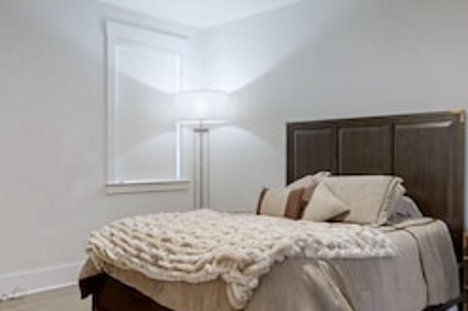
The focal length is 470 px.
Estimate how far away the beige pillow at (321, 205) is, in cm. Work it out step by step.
Edge pixels: (301, 211), (349, 211)
Actual size ≈ 33.5 cm
Size in pixels = 349 - 301 = 48 px
Distance from the camera = focal length * actual size / size in pixels = 470 * 33.5 / 48 = 328.0 cm
